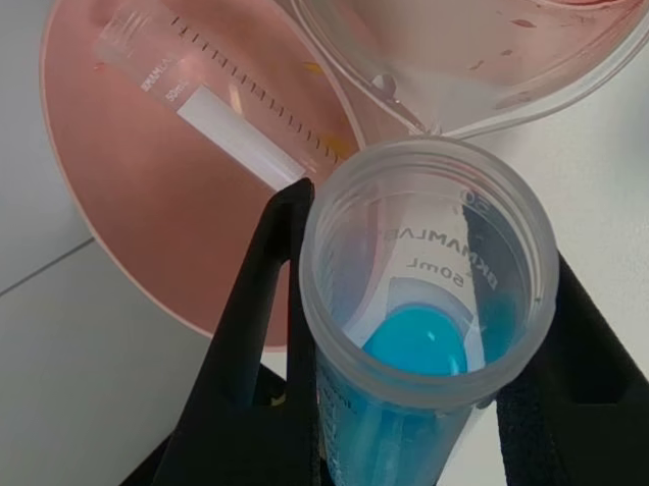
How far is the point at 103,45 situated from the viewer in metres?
0.23

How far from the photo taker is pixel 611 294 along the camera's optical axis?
0.25 metres

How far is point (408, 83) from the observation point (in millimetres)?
144

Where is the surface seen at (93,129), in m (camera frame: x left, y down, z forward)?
(0.095, -0.047, 0.273)

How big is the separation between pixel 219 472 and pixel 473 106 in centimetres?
9.6

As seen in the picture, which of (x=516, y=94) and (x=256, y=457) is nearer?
(x=256, y=457)

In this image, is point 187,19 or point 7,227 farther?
point 7,227

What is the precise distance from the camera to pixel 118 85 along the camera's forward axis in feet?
0.89

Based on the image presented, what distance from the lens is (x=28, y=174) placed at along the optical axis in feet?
1.20

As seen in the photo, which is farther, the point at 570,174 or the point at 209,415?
the point at 570,174

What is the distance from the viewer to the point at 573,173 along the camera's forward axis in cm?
23.9

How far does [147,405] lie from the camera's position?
0.67 meters

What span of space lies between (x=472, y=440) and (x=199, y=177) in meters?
0.19

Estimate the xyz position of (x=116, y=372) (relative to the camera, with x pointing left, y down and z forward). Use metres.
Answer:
(0.180, 0.112, 0.581)

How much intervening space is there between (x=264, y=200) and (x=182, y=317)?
0.212 feet

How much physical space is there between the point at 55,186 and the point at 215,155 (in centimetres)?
13.8

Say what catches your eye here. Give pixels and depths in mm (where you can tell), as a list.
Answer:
- pink bowl (146, 199): 291 mm
- empty clear tube (205, 98)

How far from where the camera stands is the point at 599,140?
0.23 metres
